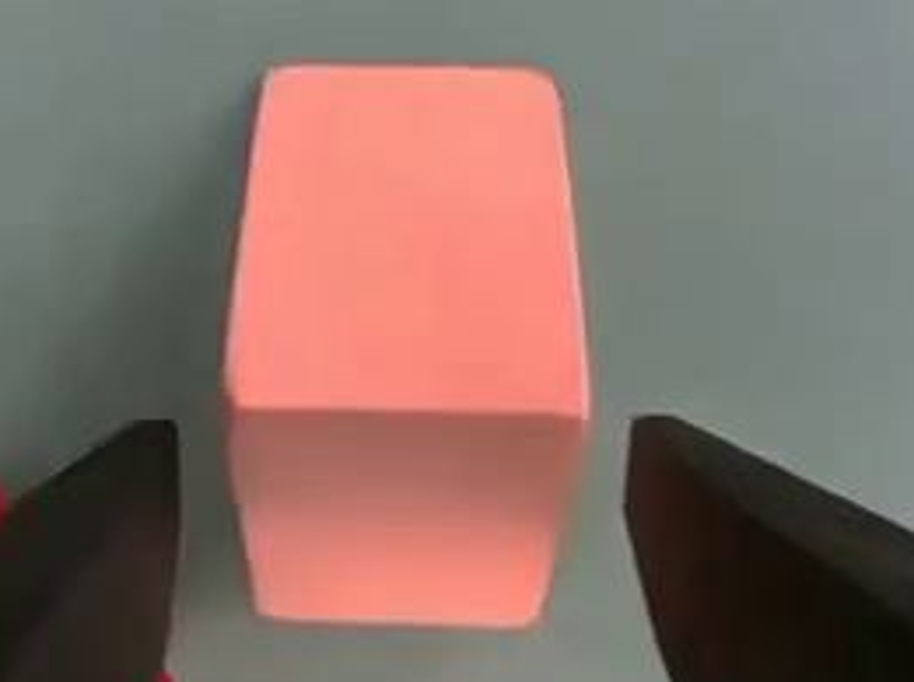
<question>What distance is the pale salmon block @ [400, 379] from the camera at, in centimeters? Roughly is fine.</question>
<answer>9 cm.</answer>
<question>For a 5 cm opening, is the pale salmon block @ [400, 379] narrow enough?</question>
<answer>Yes.</answer>
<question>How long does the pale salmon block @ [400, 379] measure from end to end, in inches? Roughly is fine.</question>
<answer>2 in.</answer>
